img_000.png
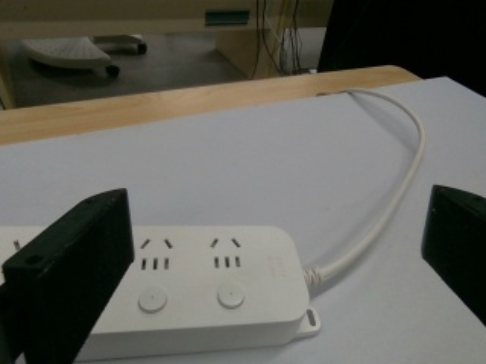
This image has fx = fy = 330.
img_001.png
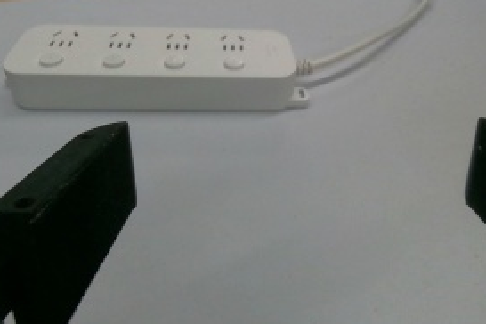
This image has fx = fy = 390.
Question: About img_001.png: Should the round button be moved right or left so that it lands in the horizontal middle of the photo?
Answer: Right.

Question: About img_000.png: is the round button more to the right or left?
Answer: Left.

